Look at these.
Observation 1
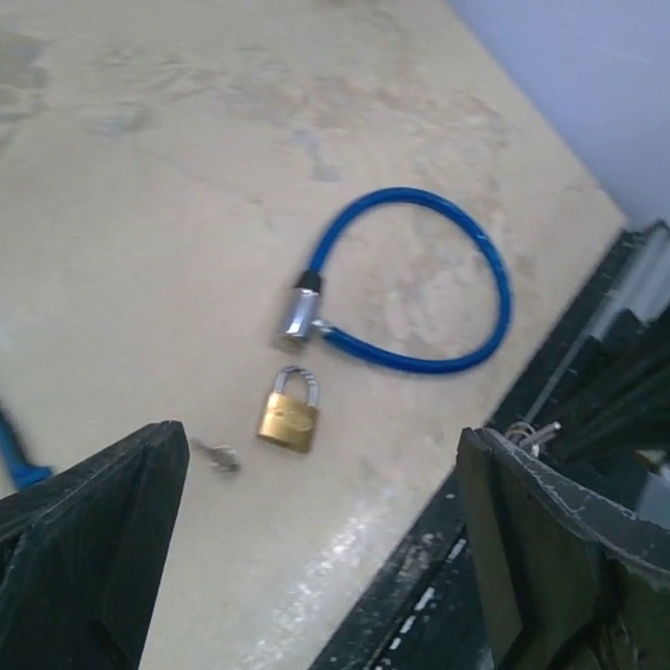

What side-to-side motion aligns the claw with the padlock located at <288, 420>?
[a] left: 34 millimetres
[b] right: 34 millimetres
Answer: a
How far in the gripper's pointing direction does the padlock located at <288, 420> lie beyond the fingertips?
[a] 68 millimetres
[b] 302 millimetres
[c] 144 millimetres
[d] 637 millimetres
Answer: c
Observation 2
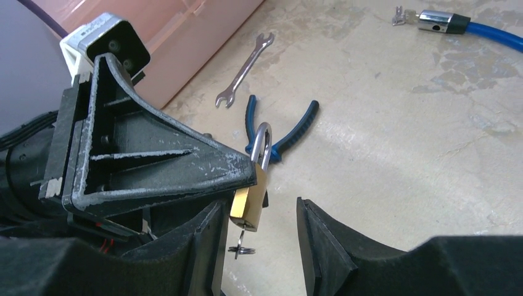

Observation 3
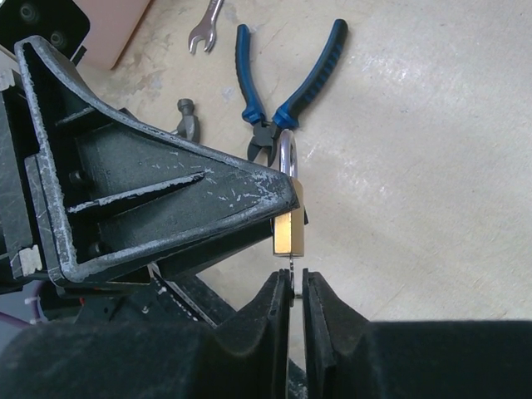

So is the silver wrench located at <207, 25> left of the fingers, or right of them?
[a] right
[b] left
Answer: b
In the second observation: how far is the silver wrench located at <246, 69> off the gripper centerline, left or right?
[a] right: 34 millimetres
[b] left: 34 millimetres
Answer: b
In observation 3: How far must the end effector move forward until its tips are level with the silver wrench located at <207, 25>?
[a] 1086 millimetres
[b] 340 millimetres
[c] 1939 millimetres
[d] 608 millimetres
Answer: b
